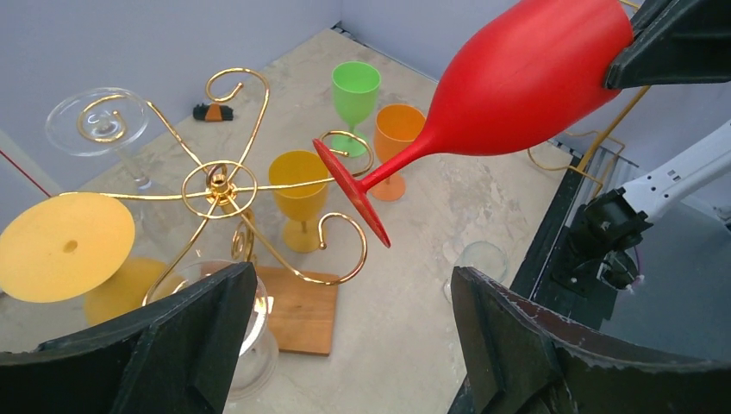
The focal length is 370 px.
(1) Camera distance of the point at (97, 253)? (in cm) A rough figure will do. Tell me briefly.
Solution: That's 23 centimetres.
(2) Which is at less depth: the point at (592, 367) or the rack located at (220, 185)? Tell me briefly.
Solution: It's the point at (592, 367).
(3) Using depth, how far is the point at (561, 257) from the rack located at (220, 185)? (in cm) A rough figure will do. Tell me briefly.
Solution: My estimate is 61 centimetres.
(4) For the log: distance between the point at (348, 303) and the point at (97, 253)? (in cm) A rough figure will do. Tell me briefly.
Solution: The distance is about 39 centimetres.
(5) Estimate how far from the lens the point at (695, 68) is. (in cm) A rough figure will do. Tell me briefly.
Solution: The camera is 20 centimetres from the point at (695, 68).
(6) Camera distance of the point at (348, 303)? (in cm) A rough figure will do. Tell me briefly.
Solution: 58 centimetres.
